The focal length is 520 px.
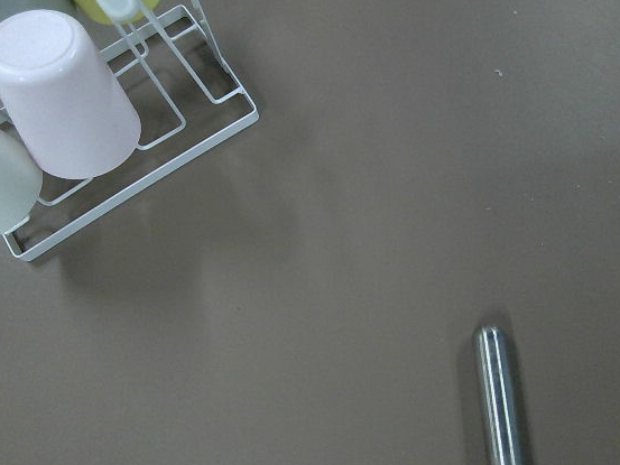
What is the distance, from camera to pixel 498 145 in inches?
16.75

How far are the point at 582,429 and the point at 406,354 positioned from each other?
133mm

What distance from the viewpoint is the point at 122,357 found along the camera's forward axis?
1.312 feet

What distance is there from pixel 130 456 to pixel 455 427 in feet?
0.774

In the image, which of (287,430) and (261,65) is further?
(261,65)

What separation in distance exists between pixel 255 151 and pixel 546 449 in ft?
1.043

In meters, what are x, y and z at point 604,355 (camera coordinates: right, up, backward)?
(0.216, -0.090, -0.372)

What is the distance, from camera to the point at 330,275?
1.331ft

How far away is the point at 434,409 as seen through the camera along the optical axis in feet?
1.216

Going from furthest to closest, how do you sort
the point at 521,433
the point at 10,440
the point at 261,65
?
1. the point at 261,65
2. the point at 10,440
3. the point at 521,433

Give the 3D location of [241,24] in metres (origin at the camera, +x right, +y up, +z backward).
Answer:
(-0.061, 0.188, -0.479)

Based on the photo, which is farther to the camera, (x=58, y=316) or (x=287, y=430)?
(x=58, y=316)

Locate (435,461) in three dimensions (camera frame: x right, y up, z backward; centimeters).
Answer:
(8.9, -16.2, -36.1)

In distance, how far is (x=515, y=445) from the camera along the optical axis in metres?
0.353

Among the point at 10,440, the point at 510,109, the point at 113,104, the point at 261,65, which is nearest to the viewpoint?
the point at 113,104

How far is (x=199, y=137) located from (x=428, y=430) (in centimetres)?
29.7

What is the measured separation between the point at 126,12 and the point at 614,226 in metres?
0.374

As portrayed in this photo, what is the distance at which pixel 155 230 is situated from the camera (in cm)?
42.9

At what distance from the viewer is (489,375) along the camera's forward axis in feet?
1.205

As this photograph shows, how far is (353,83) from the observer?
45.3cm

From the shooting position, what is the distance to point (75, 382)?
398 millimetres

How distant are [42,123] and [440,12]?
0.339m

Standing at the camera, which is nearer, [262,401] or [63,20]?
[63,20]
